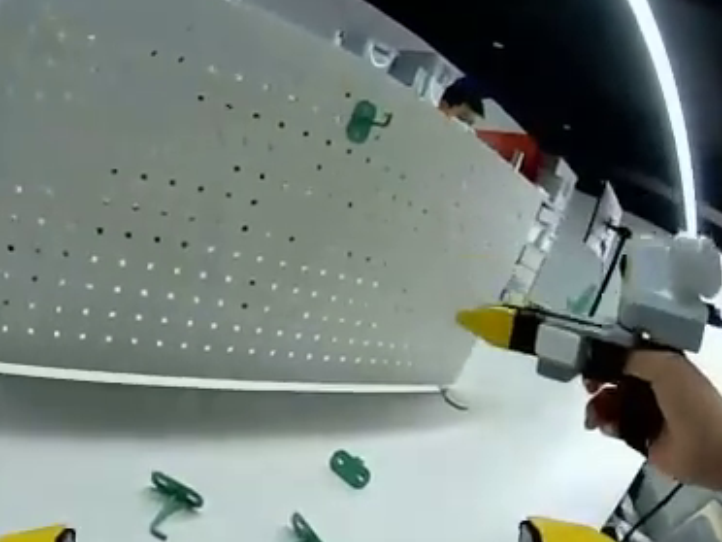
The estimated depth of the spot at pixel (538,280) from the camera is 483.7 centimetres.
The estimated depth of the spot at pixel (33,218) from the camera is 25.2 centimetres.
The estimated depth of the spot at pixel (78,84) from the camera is 23.9 centimetres.
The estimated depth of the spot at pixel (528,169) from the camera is 442.7 centimetres.
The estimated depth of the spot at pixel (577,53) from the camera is 263.2 centimetres.
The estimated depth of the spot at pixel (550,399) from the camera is 90.4 centimetres.
